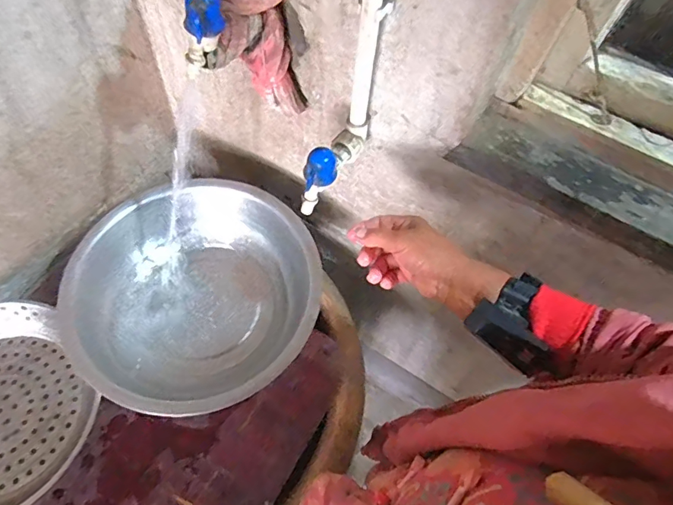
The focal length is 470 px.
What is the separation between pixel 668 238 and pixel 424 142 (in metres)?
0.289

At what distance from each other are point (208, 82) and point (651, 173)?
645 millimetres

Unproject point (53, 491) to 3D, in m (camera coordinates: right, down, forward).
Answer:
(-0.387, 0.326, 0.632)

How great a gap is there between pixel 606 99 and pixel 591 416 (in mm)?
445

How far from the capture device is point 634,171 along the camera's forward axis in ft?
1.814

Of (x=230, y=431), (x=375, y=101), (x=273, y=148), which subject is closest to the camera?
(x=375, y=101)

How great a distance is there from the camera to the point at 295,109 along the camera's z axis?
0.664 m

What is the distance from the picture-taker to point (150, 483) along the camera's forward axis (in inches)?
25.64

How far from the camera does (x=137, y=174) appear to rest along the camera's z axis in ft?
3.042

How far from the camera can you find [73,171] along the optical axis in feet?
2.521

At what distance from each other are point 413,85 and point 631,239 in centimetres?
30.4

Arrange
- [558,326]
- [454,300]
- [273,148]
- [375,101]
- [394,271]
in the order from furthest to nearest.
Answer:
1. [273,148]
2. [375,101]
3. [394,271]
4. [454,300]
5. [558,326]

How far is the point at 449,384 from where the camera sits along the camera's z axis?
114.7 centimetres

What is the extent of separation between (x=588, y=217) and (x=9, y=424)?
83.2 cm

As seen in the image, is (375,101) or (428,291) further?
(375,101)

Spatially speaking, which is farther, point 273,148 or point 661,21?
point 273,148

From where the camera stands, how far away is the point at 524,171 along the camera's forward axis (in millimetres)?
561

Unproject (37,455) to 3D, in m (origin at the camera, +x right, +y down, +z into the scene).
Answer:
(-0.428, 0.291, 0.661)

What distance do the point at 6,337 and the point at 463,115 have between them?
750 millimetres

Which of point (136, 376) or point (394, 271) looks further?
point (136, 376)

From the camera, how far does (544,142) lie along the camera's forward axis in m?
0.584

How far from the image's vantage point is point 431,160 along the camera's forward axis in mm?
625

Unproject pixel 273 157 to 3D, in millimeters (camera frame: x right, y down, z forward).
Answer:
(-112, -168, 836)
